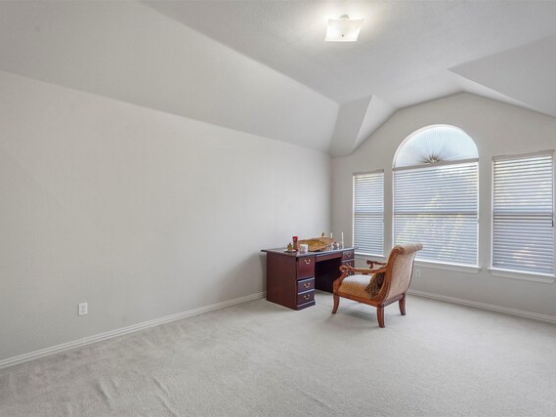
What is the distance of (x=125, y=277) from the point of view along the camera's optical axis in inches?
124

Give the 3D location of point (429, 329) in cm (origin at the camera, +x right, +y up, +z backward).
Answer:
(165, -132, -331)

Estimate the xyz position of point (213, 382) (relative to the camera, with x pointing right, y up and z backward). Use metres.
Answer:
(-0.49, -1.31, -2.26)

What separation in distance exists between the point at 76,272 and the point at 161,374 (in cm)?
131

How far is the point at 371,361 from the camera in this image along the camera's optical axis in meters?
2.58

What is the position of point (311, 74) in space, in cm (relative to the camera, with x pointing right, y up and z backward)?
(40, 162, -365)

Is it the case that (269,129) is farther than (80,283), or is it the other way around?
(269,129)

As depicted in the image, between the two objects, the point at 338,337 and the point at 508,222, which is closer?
the point at 338,337

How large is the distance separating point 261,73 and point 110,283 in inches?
112

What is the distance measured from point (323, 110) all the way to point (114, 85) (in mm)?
2873

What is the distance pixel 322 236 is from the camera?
192 inches

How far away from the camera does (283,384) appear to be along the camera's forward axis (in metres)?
2.24

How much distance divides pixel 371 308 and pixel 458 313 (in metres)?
1.05

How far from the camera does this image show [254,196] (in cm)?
444

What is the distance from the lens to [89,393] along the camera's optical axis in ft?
6.93

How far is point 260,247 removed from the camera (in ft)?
14.8

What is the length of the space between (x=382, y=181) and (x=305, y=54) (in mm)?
2780

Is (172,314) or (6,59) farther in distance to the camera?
(172,314)

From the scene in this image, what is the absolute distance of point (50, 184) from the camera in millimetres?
2696

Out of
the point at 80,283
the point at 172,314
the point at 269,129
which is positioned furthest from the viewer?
the point at 269,129

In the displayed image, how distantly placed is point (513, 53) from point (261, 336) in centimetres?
377

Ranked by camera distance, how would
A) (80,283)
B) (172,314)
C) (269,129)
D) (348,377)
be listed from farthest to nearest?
(269,129), (172,314), (80,283), (348,377)

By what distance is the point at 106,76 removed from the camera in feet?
9.41
